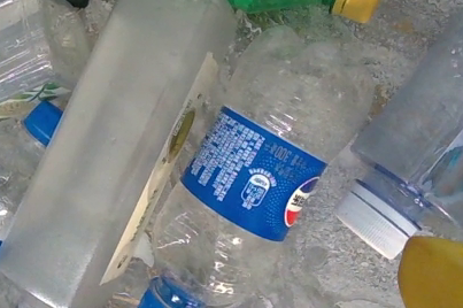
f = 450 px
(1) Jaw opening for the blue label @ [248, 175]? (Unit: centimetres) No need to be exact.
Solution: 5 centimetres
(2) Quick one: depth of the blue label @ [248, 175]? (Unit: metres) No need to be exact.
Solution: 0.19 metres
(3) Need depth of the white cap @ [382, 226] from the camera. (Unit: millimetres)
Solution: 186 millimetres
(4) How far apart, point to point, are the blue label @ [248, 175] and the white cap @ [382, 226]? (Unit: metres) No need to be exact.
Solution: 0.06 metres
